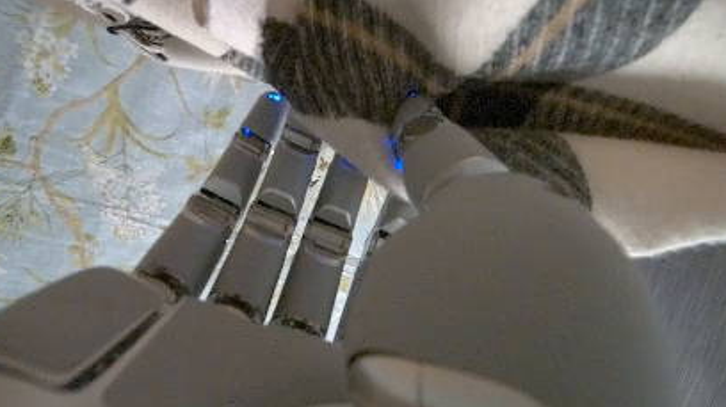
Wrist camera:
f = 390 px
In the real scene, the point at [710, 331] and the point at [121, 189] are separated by 214.8 cm, point to point.
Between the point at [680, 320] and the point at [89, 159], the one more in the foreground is the point at [89, 159].
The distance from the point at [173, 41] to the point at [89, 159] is 29.5 cm.
